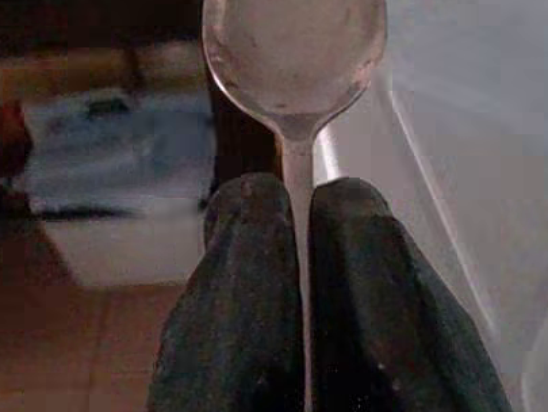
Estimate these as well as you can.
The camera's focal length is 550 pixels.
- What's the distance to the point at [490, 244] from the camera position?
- 0.16 meters, roughly.
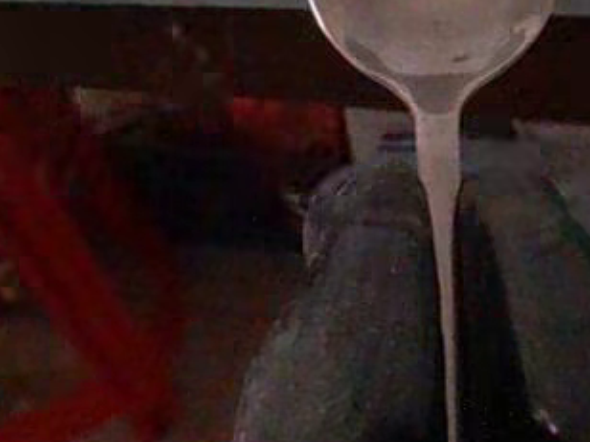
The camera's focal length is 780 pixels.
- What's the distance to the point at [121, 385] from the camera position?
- 0.95 meters, roughly.
